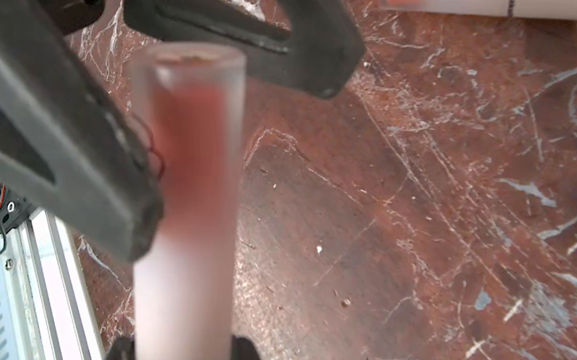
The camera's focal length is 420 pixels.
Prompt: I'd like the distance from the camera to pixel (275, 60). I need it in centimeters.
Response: The depth is 9.9 centimeters.

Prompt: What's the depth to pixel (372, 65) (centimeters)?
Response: Looks like 27.0 centimeters.

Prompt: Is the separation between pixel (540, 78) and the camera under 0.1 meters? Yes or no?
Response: no

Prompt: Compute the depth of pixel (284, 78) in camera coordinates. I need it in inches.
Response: Pixel (284, 78) sits about 4.0 inches away.

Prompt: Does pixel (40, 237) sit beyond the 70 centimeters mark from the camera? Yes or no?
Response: no

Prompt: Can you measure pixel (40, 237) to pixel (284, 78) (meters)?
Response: About 0.351 meters.

